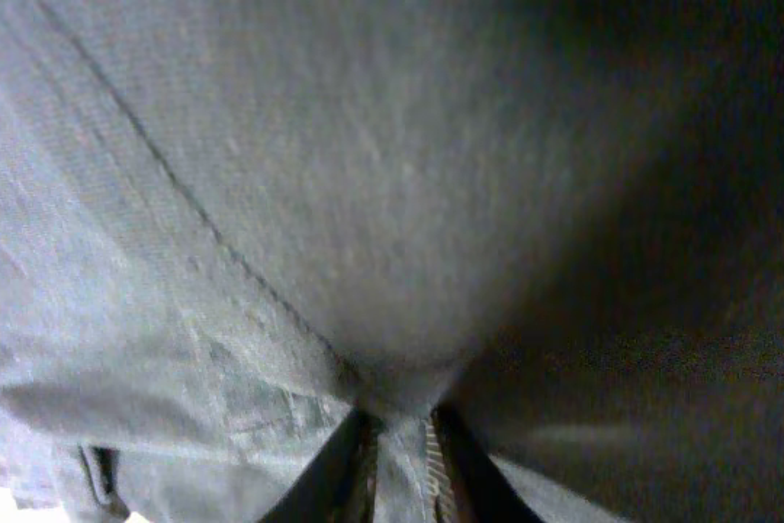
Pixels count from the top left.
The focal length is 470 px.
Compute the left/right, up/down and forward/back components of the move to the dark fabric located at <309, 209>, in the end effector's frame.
1.8cm left; 4.2cm up; 1.5cm forward
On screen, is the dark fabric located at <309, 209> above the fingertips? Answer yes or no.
yes
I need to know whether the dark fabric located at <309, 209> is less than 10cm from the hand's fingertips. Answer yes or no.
yes
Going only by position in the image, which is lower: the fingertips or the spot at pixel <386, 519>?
the spot at pixel <386, 519>
